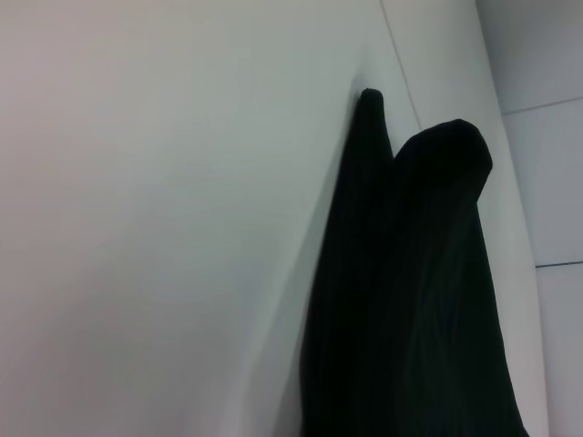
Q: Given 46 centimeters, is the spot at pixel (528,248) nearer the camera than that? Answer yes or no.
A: no
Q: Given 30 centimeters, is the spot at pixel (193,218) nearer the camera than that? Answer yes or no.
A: yes
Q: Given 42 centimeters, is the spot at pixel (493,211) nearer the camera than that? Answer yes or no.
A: no
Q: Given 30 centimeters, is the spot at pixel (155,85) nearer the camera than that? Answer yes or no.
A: yes
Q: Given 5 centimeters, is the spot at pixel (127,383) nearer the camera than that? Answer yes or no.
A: no
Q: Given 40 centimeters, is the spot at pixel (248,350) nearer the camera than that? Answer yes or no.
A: yes
